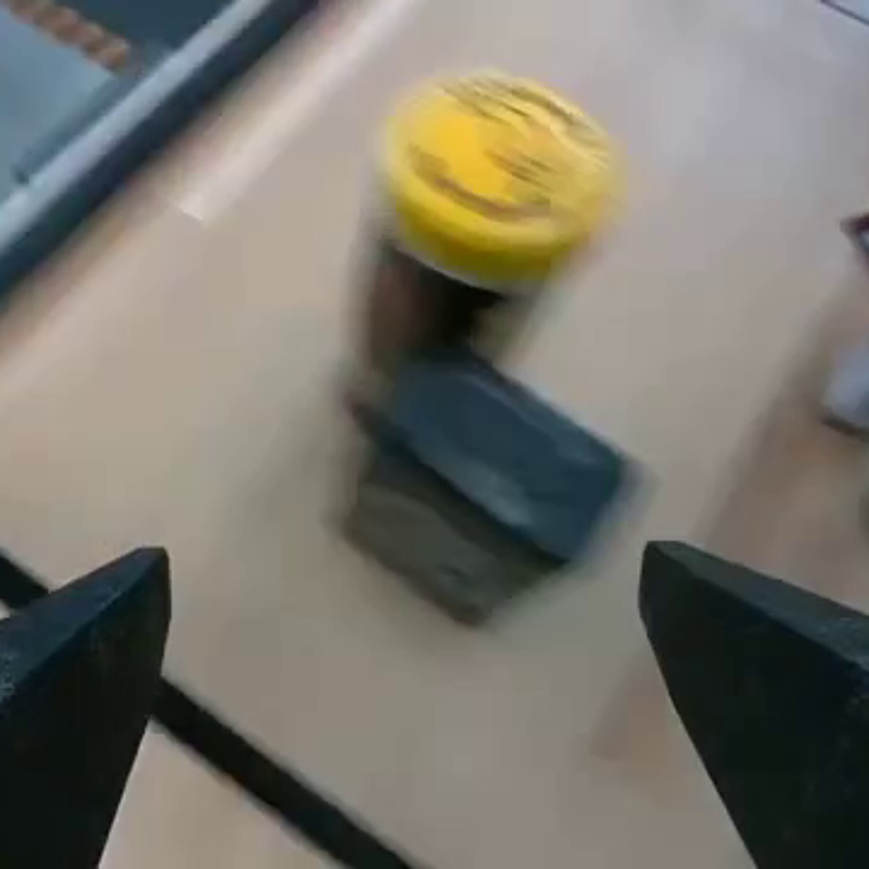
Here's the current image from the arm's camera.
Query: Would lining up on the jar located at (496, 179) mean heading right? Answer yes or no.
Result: Yes.
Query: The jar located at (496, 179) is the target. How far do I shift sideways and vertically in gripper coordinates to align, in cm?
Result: right: 2 / up: 5
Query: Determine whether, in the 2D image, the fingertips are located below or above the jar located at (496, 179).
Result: Below.
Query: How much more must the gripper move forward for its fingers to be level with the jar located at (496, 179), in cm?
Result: 7
